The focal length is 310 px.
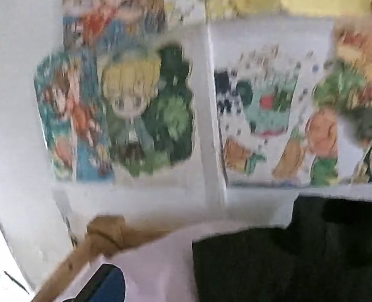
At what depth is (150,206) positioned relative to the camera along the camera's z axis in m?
0.818

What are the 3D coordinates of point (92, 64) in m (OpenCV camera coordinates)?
(-0.249, -0.222, 0.748)

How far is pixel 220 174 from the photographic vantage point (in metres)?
0.723

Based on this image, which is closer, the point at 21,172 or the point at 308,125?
the point at 308,125

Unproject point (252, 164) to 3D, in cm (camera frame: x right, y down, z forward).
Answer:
(15.1, 2.9, 68.6)

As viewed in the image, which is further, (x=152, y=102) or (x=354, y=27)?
(x=152, y=102)

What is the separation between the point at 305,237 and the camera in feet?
1.733

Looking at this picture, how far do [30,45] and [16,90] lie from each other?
160 mm

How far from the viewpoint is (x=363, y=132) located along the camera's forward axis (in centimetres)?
59.1

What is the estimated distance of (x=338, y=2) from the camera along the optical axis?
20.21 inches

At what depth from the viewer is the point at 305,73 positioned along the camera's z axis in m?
0.598

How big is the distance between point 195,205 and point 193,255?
0.758 feet

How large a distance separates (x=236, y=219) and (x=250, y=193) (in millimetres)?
84

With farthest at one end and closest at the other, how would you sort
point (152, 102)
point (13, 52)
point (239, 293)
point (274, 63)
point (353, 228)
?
point (13, 52) > point (152, 102) > point (274, 63) > point (353, 228) > point (239, 293)

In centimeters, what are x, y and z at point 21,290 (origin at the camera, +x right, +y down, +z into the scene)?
(-83.0, 62.5, 120.8)

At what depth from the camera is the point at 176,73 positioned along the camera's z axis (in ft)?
2.252

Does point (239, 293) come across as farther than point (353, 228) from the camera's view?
No

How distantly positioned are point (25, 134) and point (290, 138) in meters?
0.810

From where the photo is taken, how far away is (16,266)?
1.201 metres

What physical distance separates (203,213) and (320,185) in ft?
0.996

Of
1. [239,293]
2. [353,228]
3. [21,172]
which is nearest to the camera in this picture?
[239,293]

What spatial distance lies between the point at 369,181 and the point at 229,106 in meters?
0.374

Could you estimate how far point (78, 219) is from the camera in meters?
0.934
